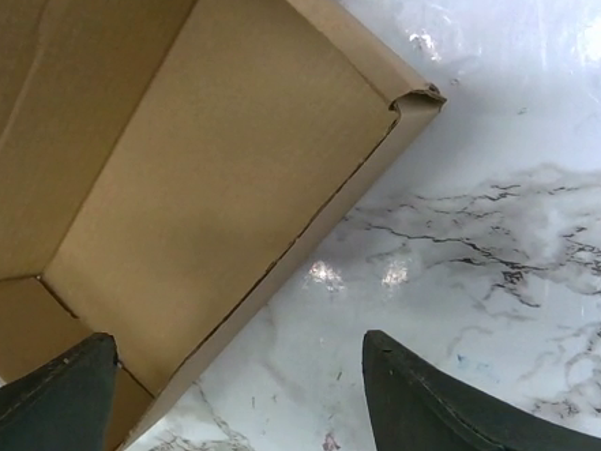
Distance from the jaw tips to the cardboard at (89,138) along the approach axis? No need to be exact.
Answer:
4 in
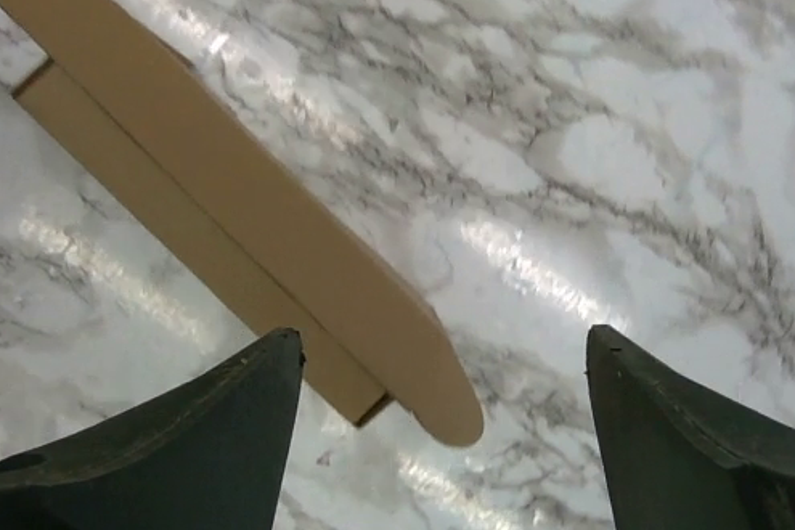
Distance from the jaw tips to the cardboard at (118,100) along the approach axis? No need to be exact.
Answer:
4 in
